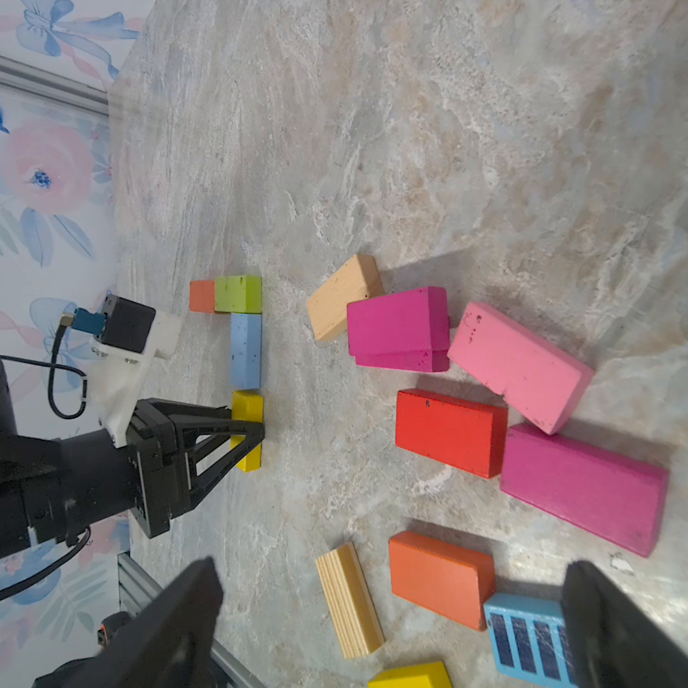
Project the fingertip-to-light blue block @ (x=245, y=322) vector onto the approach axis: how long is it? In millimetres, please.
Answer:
~264 millimetres
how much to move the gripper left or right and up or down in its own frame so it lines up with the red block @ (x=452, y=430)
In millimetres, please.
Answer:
right 25 millimetres, down 43 millimetres
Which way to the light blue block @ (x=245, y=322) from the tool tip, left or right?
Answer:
left
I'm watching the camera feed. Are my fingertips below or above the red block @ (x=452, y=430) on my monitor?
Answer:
below
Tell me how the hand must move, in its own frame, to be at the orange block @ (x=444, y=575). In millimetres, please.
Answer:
right 22 millimetres, down 109 millimetres, forward 83 millimetres
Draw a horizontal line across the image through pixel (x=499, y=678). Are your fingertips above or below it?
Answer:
above
